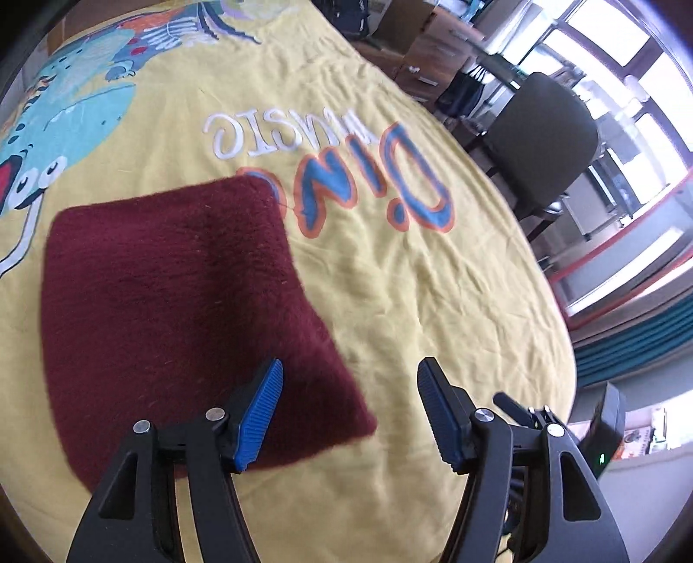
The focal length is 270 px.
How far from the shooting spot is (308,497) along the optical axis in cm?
17.8

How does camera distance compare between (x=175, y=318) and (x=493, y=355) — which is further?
(x=493, y=355)

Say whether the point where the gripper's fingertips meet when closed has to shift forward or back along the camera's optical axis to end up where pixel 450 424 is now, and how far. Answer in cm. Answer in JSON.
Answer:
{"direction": "back", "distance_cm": 5.7}

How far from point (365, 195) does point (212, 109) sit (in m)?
0.282

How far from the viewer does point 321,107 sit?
384mm

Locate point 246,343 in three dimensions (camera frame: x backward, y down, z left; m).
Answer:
(-0.183, 0.038, 0.075)

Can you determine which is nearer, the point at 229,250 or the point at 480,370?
the point at 229,250

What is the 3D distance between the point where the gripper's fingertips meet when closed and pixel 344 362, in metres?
0.103

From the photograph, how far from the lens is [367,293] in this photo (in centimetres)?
26.1

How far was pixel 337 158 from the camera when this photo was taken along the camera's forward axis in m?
0.327

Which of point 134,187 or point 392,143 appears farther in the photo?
point 392,143

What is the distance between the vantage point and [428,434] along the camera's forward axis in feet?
0.772

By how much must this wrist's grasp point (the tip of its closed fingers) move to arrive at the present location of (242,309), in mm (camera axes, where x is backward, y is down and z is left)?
(-59, -21, 80)

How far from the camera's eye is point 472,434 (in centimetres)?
6.8

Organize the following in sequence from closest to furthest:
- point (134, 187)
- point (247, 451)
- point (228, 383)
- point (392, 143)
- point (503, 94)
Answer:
1. point (247, 451)
2. point (228, 383)
3. point (134, 187)
4. point (392, 143)
5. point (503, 94)

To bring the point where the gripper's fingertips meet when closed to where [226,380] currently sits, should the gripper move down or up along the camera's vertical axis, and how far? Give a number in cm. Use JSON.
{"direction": "down", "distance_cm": 3.1}

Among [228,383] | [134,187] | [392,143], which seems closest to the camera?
[228,383]

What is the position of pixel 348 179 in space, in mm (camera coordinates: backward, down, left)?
(-317, -141, 1)

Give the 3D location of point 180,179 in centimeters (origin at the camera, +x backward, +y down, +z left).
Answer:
(-24.6, -12.9, 19.7)

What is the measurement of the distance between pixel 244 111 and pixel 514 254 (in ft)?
1.650

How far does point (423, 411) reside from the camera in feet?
0.794

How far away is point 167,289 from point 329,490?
219 millimetres

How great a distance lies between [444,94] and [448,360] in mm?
1759

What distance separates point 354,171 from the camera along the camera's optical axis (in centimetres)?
32.8

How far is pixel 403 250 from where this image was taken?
0.990 ft

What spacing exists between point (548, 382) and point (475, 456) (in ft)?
1.290

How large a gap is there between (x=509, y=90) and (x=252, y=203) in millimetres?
1821
